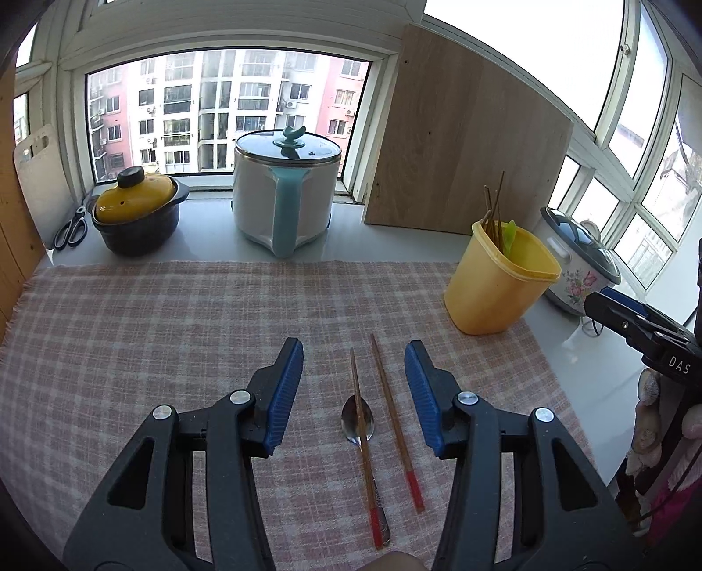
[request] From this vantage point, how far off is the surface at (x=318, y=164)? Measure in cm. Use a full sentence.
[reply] From the lens, the surface at (x=318, y=164) is about 33.9 cm away.
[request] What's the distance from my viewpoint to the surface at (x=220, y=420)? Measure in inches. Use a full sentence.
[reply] The estimated depth of the surface at (x=220, y=420) from the camera is 2.5 in.
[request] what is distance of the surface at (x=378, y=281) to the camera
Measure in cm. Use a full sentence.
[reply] The distance between the lens and the surface at (x=378, y=281) is 41.1 cm.
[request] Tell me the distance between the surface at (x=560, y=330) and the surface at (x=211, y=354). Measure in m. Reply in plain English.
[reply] Straight-line distance, the surface at (x=560, y=330) to the surface at (x=211, y=354): 0.617 m.
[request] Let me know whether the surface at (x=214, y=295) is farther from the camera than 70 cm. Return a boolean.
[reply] False
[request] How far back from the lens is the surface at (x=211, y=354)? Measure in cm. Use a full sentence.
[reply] Measured from the camera, the surface at (x=211, y=354) is 26.2 cm away.
